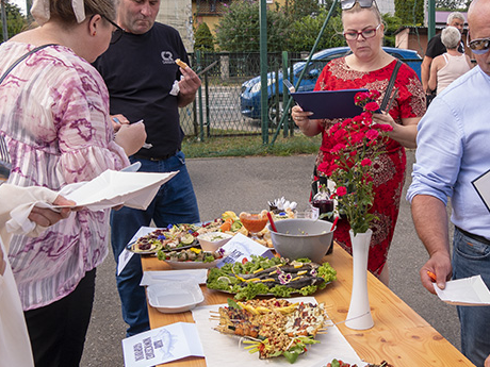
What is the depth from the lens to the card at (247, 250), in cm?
219.1
